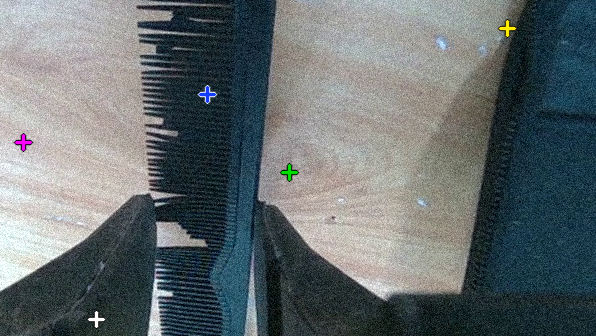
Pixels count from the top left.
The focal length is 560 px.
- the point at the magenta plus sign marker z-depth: 151 millimeters
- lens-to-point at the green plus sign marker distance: 167 millimeters
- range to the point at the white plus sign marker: 76 millimeters
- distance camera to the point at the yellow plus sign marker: 144 millimeters
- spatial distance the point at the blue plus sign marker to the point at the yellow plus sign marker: 76 millimeters
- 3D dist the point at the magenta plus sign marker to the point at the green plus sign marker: 78 millimeters
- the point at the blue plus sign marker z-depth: 135 millimeters
